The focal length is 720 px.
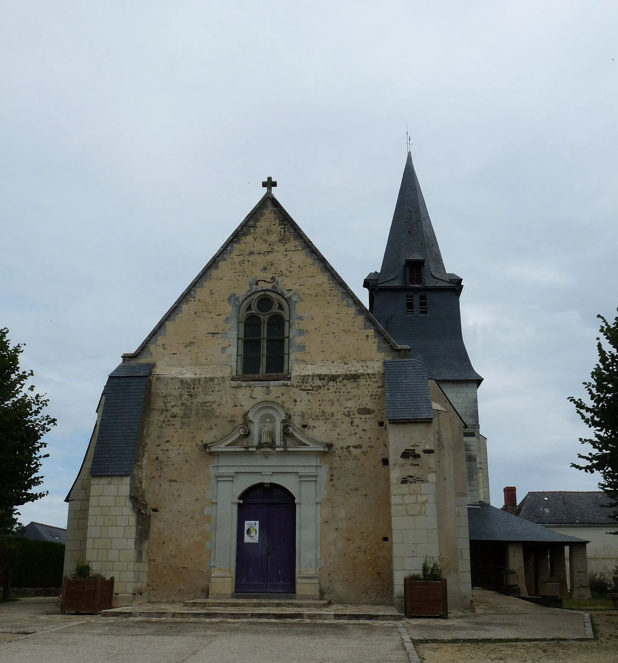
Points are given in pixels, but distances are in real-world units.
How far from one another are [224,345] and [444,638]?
6.81 m

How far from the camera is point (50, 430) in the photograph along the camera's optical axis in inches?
566

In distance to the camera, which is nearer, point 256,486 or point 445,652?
point 445,652

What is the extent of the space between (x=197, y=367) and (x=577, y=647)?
7959 millimetres

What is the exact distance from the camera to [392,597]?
11.8 metres

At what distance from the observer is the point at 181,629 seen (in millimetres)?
9445

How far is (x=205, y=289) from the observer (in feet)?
45.6

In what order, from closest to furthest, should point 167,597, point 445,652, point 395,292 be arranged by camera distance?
point 445,652, point 167,597, point 395,292

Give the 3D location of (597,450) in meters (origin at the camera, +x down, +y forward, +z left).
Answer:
(2.01, 12.14, -4.90)

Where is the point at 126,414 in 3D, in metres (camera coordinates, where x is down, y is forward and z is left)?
(1.49, 12.89, 3.29)

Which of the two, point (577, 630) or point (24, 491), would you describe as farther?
point (24, 491)

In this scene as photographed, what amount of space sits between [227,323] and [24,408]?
431cm

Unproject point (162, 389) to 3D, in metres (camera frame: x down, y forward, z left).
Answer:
(1.10, 13.43, 2.76)

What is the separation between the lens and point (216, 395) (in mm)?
13227

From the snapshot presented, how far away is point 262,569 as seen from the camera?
12.4 m

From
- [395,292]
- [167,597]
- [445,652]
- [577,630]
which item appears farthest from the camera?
[395,292]

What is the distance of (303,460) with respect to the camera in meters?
12.6

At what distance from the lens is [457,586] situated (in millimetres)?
12430

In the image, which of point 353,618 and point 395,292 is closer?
point 353,618

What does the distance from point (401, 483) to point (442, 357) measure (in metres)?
12.9

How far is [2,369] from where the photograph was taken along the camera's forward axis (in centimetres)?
1379

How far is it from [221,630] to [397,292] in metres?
17.6

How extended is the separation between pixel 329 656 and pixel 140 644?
2286mm
